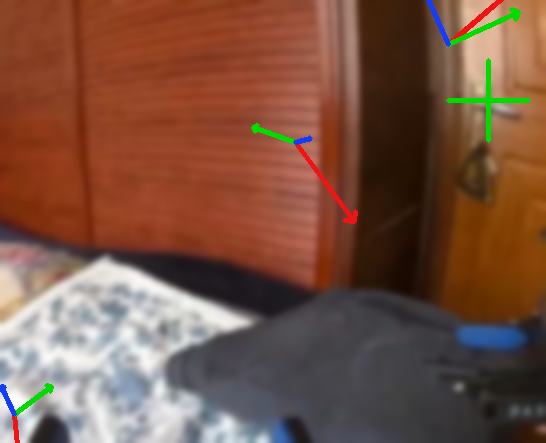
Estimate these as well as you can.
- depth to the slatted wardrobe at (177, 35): 0.861 meters
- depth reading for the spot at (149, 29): 0.895 meters
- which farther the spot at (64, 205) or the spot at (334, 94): The spot at (64, 205)
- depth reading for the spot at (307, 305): 0.586 meters
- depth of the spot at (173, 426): 0.475 meters
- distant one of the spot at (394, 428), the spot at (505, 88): The spot at (505, 88)
